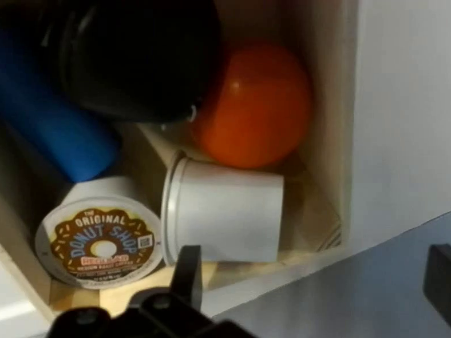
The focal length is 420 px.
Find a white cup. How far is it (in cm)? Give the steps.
Location: (221, 201)
Opposite edges: (162, 206), (281, 216)
Apparent span = sqrt((281 - 162)**2 + (216 - 206)**2) = 119 px
Actual span ~ 4.7 cm
Depth = focal length * actual span / apparent span = 420 * 4.7 / 119 = 16.6 cm
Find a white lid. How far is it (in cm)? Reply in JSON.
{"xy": [99, 233], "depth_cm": 16.5}
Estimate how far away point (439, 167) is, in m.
0.427
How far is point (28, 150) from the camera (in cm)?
17.4
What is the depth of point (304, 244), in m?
0.190
